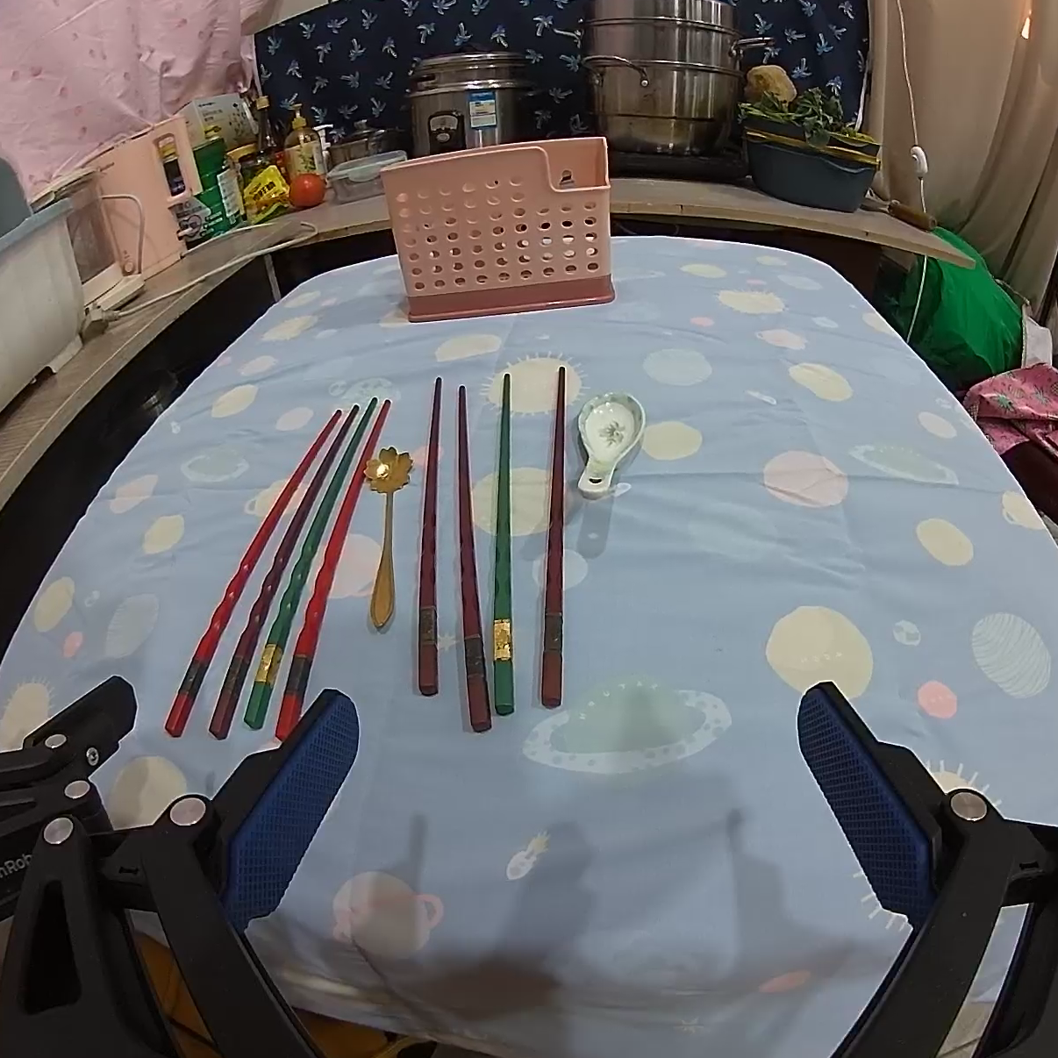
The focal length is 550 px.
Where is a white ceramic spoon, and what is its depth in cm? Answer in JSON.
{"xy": [608, 437], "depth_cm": 30.6}
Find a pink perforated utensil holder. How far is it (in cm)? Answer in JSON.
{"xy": [503, 230], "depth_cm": 38.8}
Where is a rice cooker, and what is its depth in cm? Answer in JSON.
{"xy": [472, 102], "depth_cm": 72.5}
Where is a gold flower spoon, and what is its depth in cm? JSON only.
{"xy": [387, 536], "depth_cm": 26.4}
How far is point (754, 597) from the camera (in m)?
0.229
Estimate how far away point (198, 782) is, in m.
0.171
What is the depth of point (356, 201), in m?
0.781
